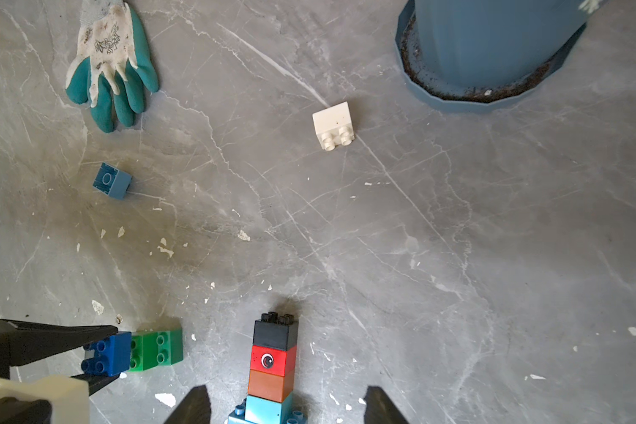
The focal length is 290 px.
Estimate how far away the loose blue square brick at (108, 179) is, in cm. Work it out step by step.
Physical span ≈ 4.2 cm
Edges: (97, 174), (127, 189)
Span in pixels = √((127 - 97)² + (189 - 174)²) = 34 px
Depth = focal length · physical span / span in pixels = 290 · 4.2 / 34 = 35.8 cm
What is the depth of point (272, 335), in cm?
24.1
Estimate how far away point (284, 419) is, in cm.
23.9
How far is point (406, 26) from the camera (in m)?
0.259
